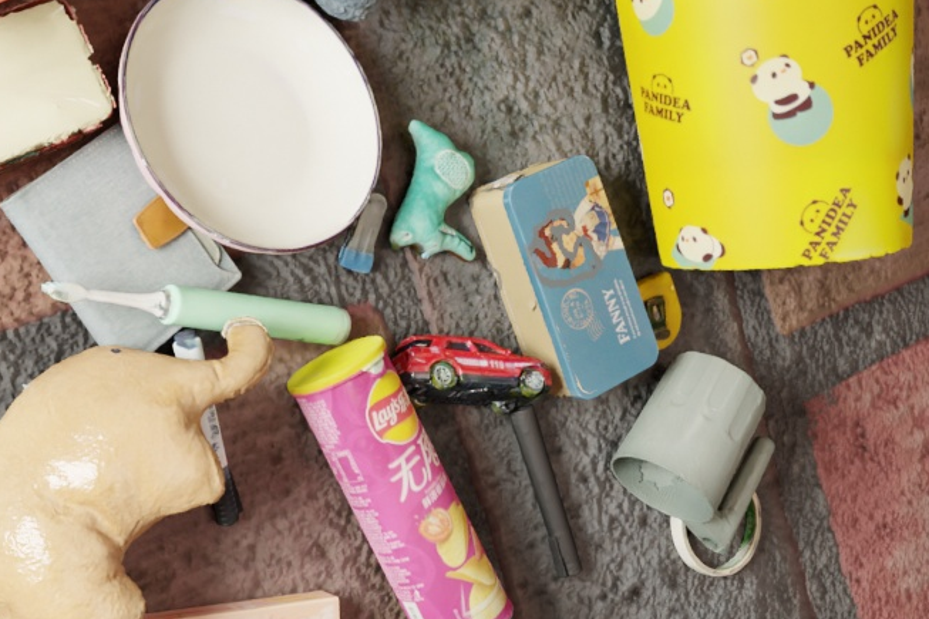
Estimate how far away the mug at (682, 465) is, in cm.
100.1
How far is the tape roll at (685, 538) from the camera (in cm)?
104.2
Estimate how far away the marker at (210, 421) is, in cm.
83.3
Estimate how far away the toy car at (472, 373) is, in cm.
92.0
